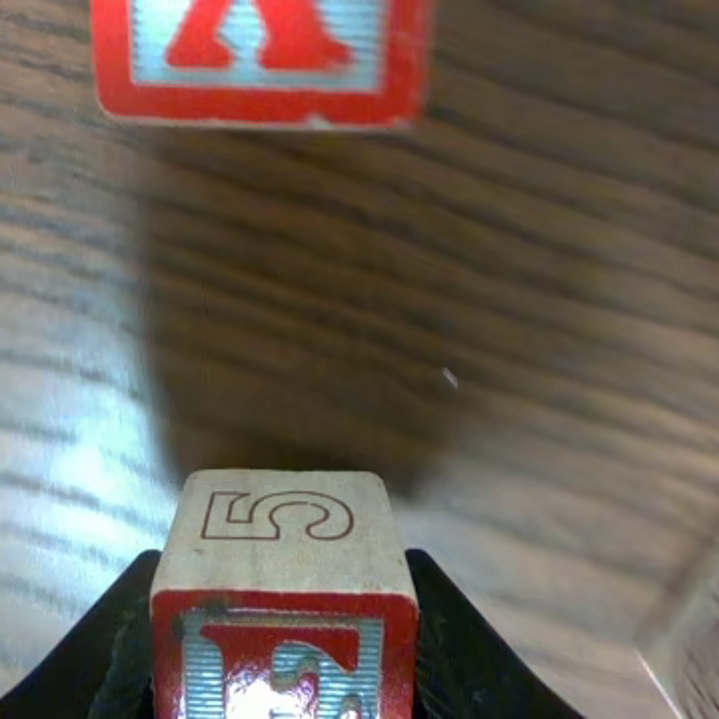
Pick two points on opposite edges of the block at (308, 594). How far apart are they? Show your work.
Real size ≈ 2.9 cm
Edge pixels: (152, 594), (414, 594)
Size in pixels = 414 − 152 = 262 px
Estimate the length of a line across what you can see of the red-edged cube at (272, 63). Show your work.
Real size ≈ 3.0 cm
Edge pixels: (96, 63), (424, 63)
Size in pixels = 424 − 96 = 328 px
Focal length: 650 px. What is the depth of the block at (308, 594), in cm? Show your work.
Depth = focal length × real size ÷ size in pixels = 650 × 2.9 ÷ 262 = 7.2 cm
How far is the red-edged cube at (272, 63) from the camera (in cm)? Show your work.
Depth = focal length × real size ÷ size in pixels = 650 × 3.0 ÷ 328 = 5.9 cm
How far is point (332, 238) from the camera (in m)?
0.09
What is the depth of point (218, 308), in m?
0.10
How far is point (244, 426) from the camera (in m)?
0.10
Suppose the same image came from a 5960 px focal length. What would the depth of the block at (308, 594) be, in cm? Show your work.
Depth = focal length × real size ÷ size in pixels = 5960 × 2.9 ÷ 262 = 66.0 cm
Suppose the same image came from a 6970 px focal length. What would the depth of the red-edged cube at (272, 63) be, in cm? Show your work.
Depth = focal length × real size ÷ size in pixels = 6970 × 3.0 ÷ 328 = 63.8 cm
